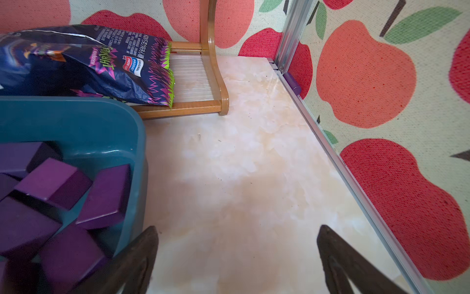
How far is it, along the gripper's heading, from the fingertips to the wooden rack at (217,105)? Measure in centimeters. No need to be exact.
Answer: 17 cm
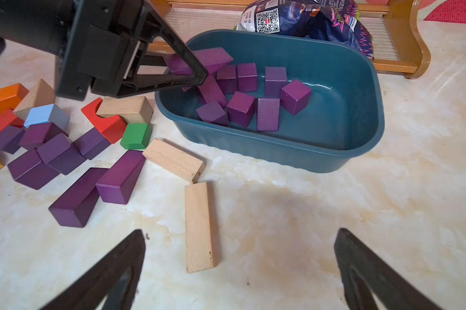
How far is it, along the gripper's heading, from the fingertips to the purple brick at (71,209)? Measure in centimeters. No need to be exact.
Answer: 8 cm
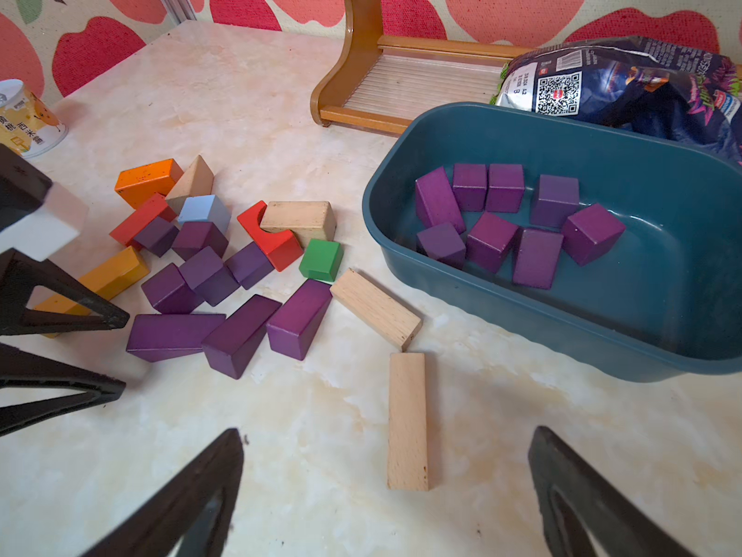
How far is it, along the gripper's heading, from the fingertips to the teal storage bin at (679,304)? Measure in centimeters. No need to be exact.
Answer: 13 cm
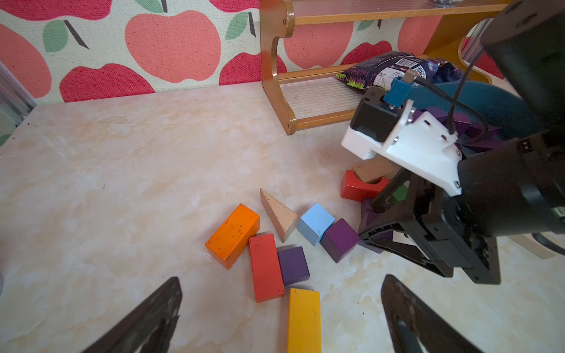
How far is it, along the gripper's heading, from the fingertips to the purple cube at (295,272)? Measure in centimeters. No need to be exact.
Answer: 8 cm
